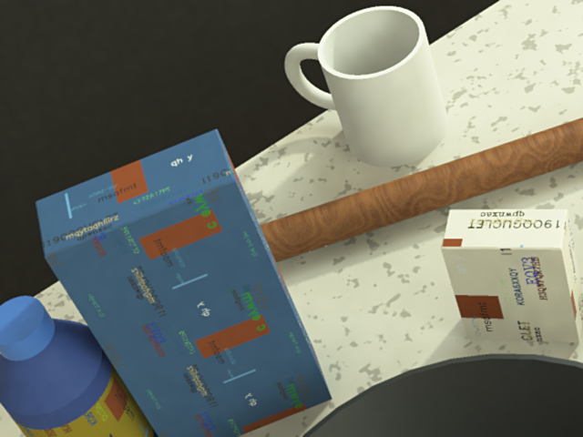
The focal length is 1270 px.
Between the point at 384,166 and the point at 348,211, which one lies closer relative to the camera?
the point at 348,211

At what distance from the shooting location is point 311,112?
4.024 feet

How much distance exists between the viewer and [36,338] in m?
0.614

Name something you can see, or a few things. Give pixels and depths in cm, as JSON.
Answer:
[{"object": "mug", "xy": [382, 102], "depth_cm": 76.5}, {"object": "bottle", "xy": [61, 378], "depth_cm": 62.5}]

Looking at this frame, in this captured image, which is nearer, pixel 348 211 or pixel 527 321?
pixel 527 321

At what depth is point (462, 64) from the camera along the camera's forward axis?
852 mm

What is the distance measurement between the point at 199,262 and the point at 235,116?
23.27 inches

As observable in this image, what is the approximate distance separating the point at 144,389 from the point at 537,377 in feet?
0.650

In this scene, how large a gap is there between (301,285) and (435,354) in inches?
4.00

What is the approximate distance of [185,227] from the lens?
1.916 ft

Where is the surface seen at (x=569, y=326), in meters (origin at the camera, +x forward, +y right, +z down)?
(0.666, 0.146, 0.057)

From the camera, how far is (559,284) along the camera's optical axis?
64.2 cm

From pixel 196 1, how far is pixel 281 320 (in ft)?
1.683

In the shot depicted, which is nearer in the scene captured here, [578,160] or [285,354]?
[285,354]

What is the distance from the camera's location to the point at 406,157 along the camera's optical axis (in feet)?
2.621

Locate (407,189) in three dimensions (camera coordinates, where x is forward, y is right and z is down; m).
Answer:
(0.753, 0.069, -0.017)

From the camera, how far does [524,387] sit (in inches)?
24.73

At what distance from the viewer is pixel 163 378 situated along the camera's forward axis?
648mm
